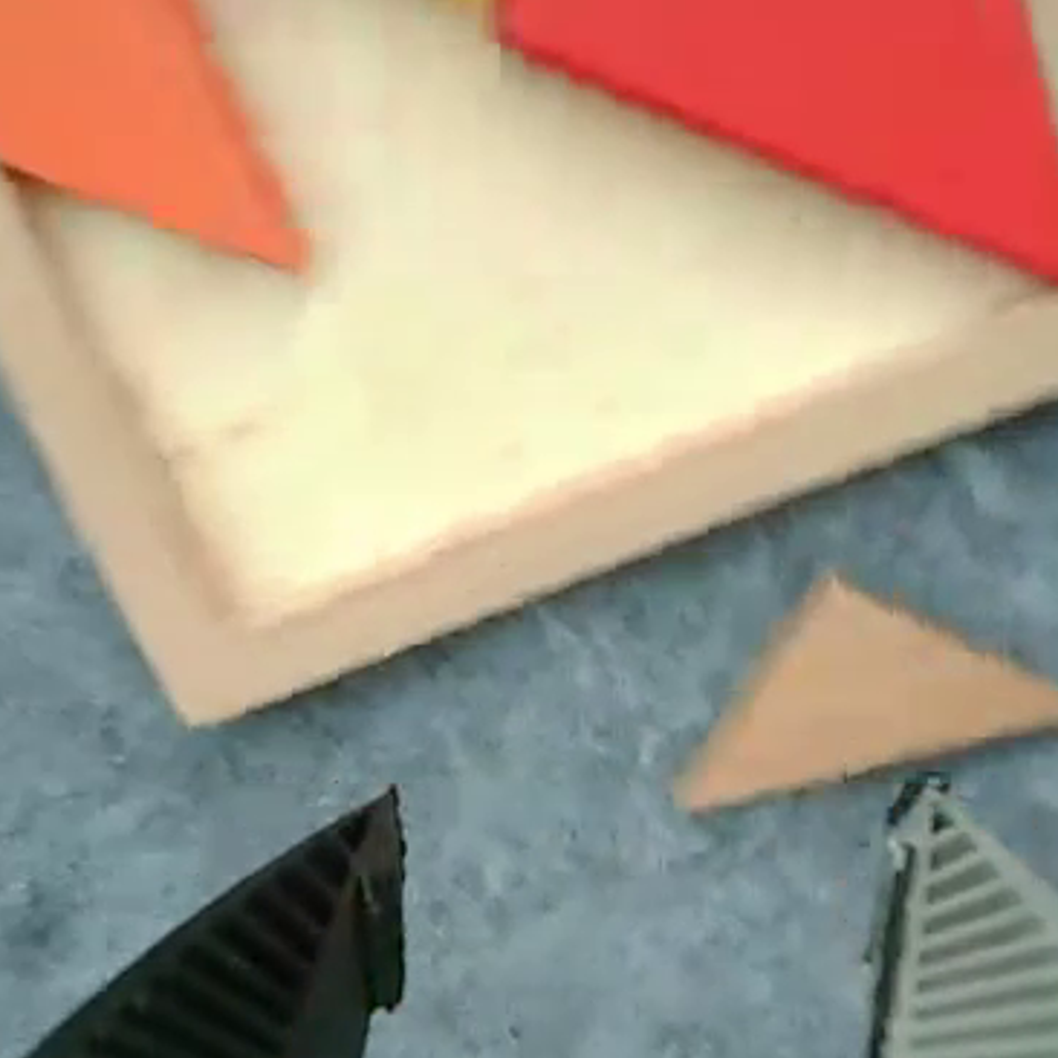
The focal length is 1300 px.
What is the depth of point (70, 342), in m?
0.144
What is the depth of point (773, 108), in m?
0.131
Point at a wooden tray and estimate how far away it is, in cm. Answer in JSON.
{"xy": [99, 501], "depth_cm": 15.0}
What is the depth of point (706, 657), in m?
0.161
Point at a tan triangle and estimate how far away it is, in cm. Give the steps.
Position in the image: (871, 700)
Edge pixels: (836, 575), (881, 766)
Span in the image = √((881 - 836)² + (766 - 575)²) = 196 px
Real span ≈ 2.4 cm
Distance = focal length × real span / span in the image = 1300 × 2.4 / 196 = 15.9 cm
